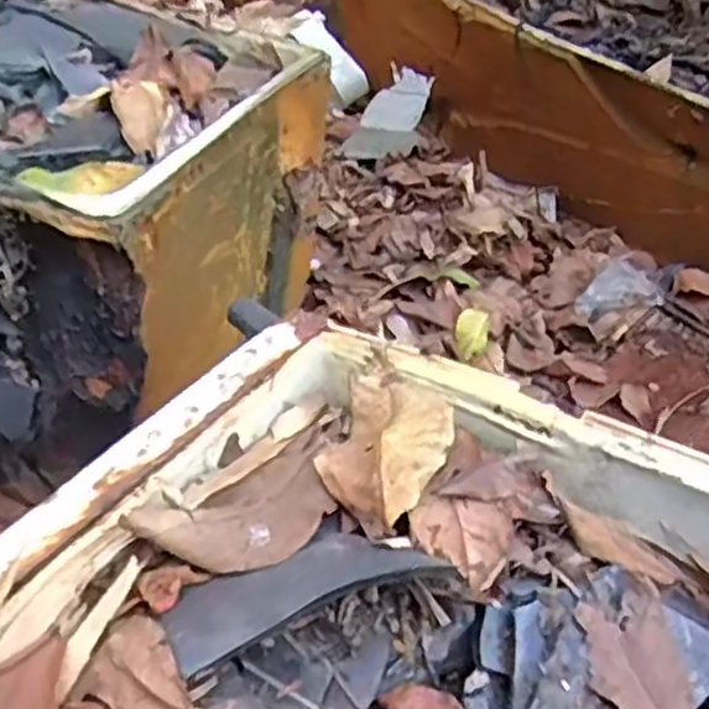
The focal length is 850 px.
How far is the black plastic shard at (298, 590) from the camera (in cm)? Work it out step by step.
Opposite edges: (180, 670), (440, 560)
Actual size ≈ 17.4 cm
Size in the image = √((440 − 180)² + (670 − 560)²) = 282 px
Distance from the camera = focal length × actual size ÷ size in the image = 850 × 17.4 ÷ 282 = 52.4 cm
